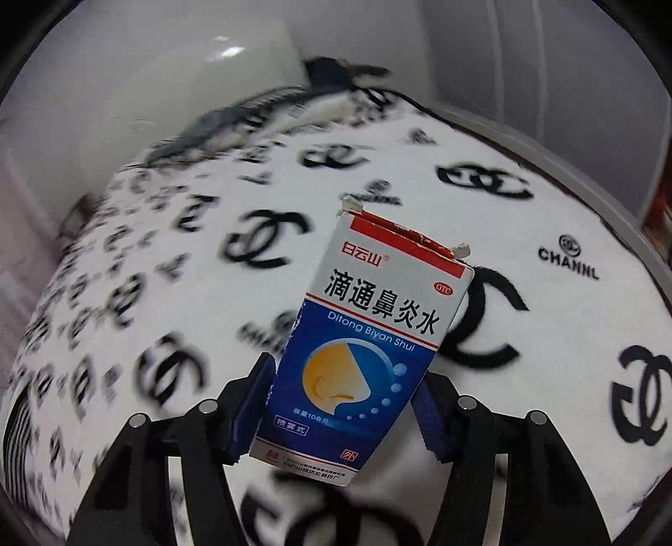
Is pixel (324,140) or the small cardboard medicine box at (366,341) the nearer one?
The small cardboard medicine box at (366,341).

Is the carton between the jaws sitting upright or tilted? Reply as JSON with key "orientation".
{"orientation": "tilted"}

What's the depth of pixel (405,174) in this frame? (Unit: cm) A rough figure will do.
Approx. 27 cm.

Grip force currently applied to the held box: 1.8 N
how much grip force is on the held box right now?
1.8 N

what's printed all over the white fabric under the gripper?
black interlocking C logos and lettering

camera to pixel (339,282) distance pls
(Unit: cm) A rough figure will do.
Approx. 8 cm.

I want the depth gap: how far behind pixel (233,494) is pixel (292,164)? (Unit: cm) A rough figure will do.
Approx. 23 cm.

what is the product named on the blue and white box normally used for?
treating nasal inflammation (rhinitis)

